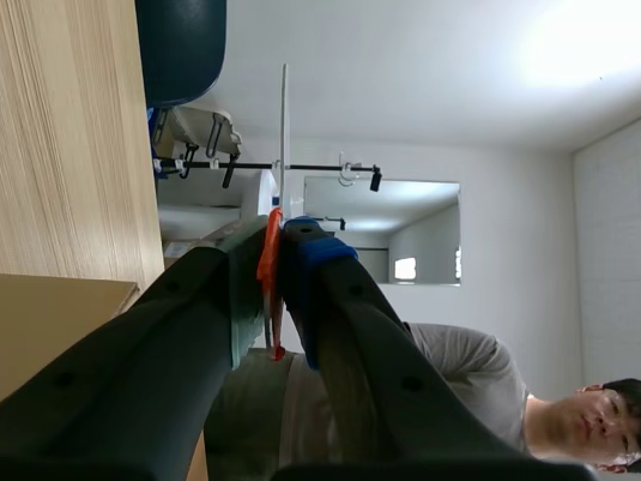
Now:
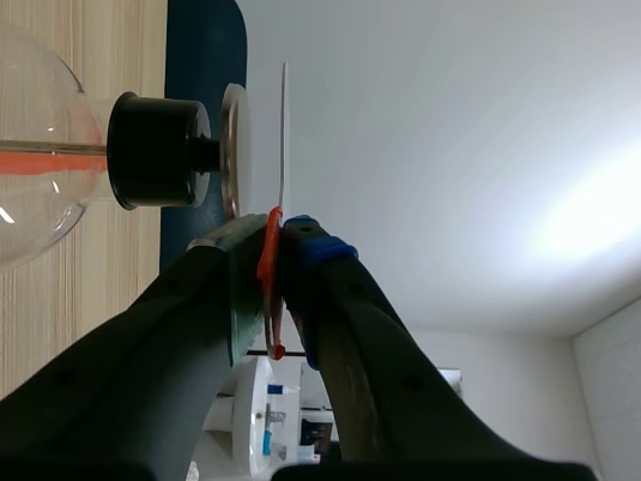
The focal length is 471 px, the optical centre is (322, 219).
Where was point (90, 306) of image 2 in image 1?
[60, 100]
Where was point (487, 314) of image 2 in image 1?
[491, 129]
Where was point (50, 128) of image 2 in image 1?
out of view
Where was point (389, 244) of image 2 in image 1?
[396, 51]
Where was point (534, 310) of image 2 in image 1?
[541, 124]
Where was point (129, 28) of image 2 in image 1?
out of view
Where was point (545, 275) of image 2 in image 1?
[558, 87]
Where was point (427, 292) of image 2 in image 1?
[432, 105]
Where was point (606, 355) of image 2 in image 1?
[605, 170]
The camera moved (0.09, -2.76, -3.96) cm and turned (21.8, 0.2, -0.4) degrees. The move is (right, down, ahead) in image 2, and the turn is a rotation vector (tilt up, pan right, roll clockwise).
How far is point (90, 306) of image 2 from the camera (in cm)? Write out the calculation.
Match in image 1: (60, 100)
Lens distortion: small
With the camera's turn undone = (60, 100) rotated by (-21.8, -0.2, 0.4) degrees = (64, 280)
Disparity in x = 64 - 90 = -26 px
Pixels from centre = 64 - 322 = -258 px
Depth = (focal length × move right - pixels from centre × move ahead) / disparity = (471 × 0.09 - (-258) × (-3.96)) / (-26) = (42.39 - 1021.68) / (-26) = -979.29 / (-26) = 37.7 cm
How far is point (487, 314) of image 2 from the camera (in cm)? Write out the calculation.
Match in image 1: (491, 129)
Lens distortion: small
With the camera's turn undone = (491, 129) rotated by (-21.8, -0.2, 0.4) degrees = (489, 312)
Disparity in x = 489 - 487 = 2 px, too small to triangulate
Depth by eye ≈ 230.5 cm
